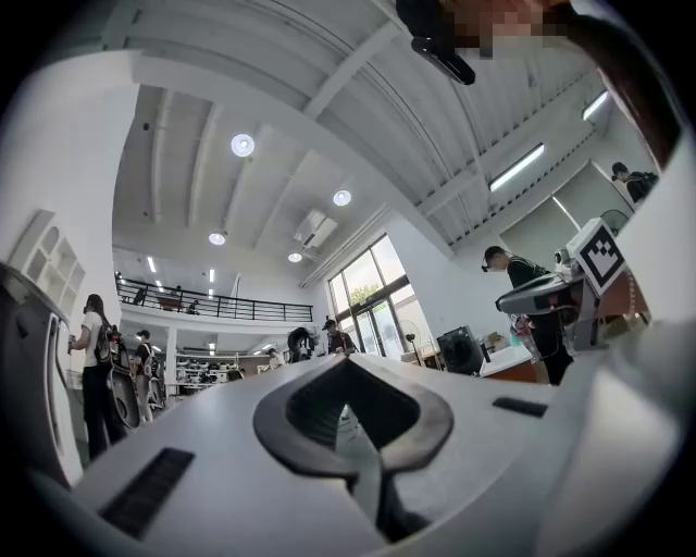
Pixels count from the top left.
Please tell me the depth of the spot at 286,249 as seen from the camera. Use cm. 701.8
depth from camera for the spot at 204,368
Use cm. 376.4
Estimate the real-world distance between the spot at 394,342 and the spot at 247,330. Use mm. 4857
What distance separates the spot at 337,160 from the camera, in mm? 1267
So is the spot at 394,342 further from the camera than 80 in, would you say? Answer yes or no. yes
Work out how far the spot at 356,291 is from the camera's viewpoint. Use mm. 6159
